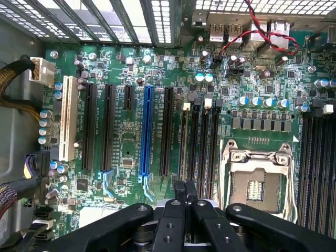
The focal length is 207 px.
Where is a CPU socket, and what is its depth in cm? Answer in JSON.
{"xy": [255, 181], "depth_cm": 21.1}
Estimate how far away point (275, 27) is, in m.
0.18
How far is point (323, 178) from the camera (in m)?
0.21
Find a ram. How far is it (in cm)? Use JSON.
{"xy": [183, 143], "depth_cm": 21.3}
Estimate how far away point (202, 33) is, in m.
0.21
